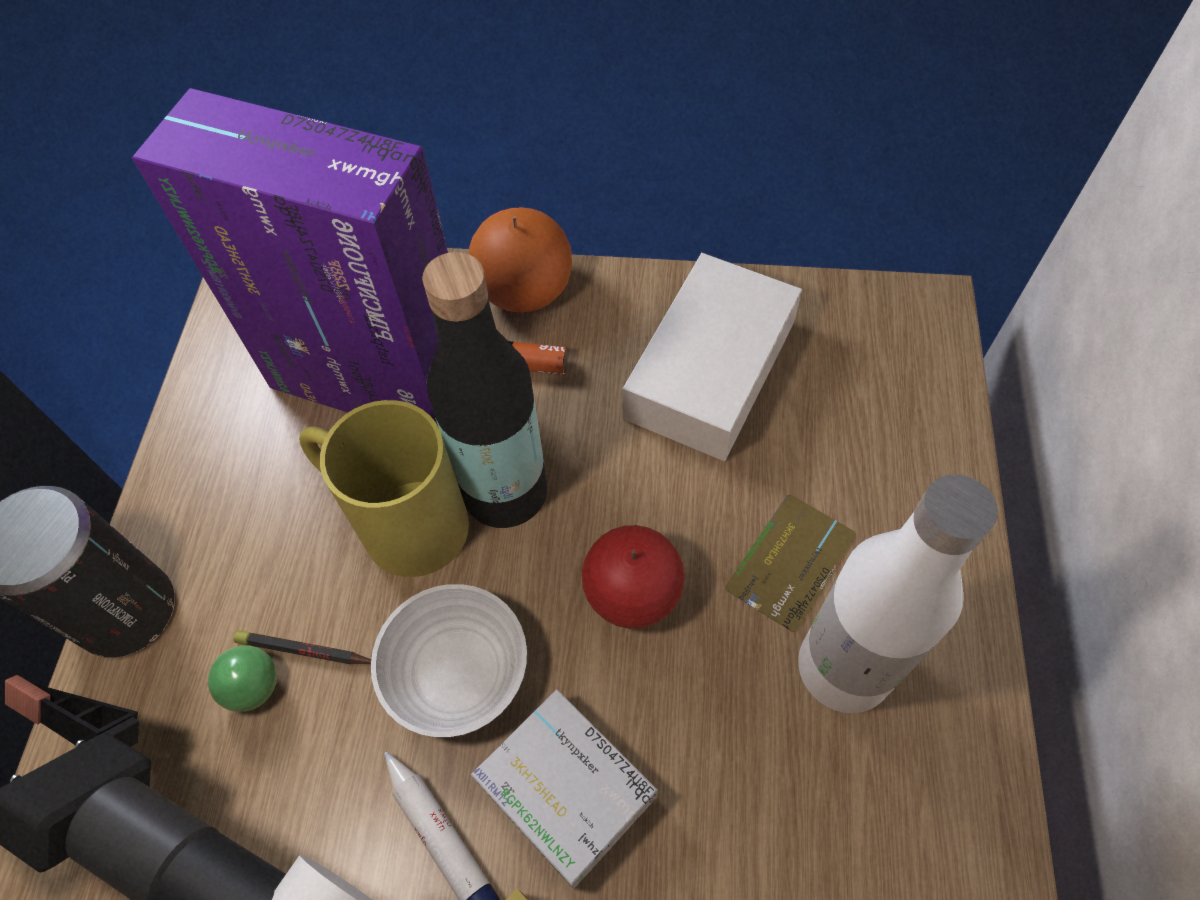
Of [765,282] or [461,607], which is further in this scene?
[765,282]

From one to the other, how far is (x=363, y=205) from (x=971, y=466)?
44.6 centimetres

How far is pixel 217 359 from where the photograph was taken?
2.360 ft

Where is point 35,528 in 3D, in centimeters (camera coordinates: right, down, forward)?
(-31.2, 4.3, 51.6)

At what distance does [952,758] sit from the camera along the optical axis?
56.3cm

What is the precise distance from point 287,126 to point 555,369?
0.837 feet

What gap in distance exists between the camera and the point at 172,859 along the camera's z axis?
419 millimetres

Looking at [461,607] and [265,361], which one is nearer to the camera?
[461,607]

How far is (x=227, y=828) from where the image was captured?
1.812 ft

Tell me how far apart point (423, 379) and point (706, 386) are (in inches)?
7.59

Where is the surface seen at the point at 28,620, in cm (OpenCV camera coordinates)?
(-67.6, 20.2, 110.4)

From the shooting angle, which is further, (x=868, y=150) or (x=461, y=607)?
(x=868, y=150)

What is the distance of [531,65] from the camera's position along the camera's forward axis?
182.1 centimetres

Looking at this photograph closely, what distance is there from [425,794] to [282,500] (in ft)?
0.77

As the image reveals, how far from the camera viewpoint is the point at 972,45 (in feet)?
5.98

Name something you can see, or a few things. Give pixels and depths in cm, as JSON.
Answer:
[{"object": "bowl", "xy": [448, 660], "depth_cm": 59.5}, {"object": "mug", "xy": [390, 469], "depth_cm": 63.5}]

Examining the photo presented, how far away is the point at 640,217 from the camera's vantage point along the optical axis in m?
1.62

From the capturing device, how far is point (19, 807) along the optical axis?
16.93 inches
